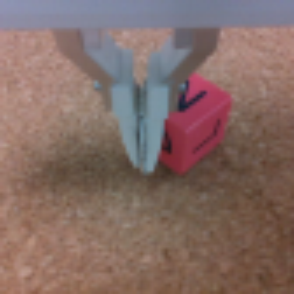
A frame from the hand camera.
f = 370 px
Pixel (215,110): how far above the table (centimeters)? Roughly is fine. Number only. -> 3
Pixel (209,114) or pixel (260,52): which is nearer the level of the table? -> pixel (260,52)
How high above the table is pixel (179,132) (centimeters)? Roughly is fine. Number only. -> 3
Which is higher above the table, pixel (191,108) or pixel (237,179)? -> pixel (191,108)
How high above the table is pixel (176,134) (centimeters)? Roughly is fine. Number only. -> 3
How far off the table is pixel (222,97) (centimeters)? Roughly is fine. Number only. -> 3
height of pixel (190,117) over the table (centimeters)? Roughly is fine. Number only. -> 3
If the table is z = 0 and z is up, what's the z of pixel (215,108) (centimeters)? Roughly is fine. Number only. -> 3
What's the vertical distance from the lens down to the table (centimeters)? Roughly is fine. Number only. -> 17
